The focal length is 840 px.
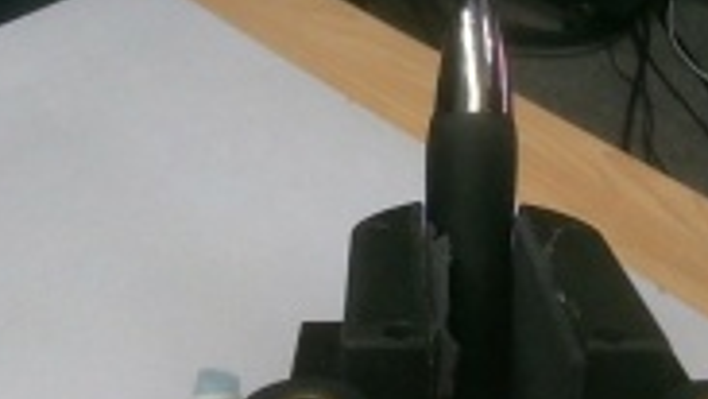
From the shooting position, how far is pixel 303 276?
0.380 metres

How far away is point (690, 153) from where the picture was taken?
1454 millimetres

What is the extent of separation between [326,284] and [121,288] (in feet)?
0.296

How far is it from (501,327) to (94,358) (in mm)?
282

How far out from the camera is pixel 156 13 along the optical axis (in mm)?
541

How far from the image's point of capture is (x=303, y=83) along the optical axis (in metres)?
0.490

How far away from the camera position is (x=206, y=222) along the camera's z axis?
0.405 m

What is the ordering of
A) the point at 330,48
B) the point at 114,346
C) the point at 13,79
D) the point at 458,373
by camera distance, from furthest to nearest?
the point at 330,48 → the point at 13,79 → the point at 114,346 → the point at 458,373

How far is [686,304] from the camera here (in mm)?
398

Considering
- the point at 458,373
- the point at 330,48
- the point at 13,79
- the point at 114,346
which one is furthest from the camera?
the point at 330,48

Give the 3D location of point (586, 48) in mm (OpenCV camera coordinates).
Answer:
(468, -302, 1686)

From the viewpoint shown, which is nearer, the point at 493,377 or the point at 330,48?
the point at 493,377

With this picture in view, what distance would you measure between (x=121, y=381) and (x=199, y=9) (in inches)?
11.17

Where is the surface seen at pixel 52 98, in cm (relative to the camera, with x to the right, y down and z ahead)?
(-16.6, -5.5, 47.4)

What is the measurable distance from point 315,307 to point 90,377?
0.316 ft

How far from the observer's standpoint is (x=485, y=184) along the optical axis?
0.316ft

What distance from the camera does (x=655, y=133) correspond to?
149.5cm

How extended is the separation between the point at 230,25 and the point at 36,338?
11.08 inches

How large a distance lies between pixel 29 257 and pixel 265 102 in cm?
15.4

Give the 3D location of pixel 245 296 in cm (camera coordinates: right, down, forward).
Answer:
(-4.7, 4.3, 37.1)

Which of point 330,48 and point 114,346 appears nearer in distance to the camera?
point 114,346

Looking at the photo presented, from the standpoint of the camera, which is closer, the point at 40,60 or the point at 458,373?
the point at 458,373

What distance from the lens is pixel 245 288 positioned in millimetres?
374
